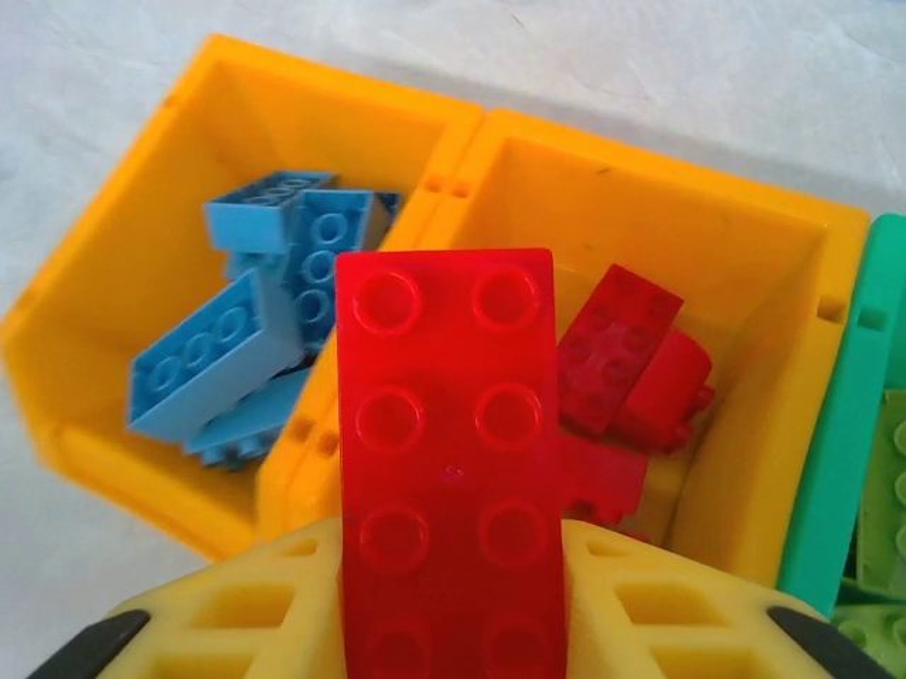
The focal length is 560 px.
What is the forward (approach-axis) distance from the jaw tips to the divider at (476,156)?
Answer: 0.122 m
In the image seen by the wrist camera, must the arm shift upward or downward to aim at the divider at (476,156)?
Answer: up
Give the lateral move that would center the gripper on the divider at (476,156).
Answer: right by 0.008 m
